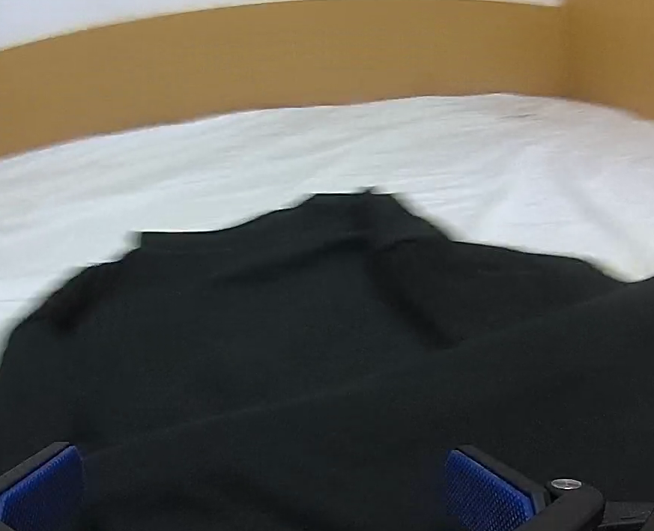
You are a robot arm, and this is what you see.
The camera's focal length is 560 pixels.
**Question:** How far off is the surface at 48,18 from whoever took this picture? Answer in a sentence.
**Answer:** From where the picture was taken, the surface at 48,18 is about 81.2cm away.

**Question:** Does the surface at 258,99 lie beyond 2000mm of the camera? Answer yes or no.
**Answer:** no

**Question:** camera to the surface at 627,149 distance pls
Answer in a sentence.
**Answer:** From the viewpoint of this photo, the surface at 627,149 is 70.2cm away.

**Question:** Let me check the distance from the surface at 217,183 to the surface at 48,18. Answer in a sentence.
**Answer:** The straight-line distance between the surface at 217,183 and the surface at 48,18 is 52.7cm.

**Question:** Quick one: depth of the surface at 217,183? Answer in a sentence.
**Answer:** The camera is separated from the surface at 217,183 by 60.8cm.

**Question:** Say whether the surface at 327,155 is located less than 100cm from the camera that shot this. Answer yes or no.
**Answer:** yes

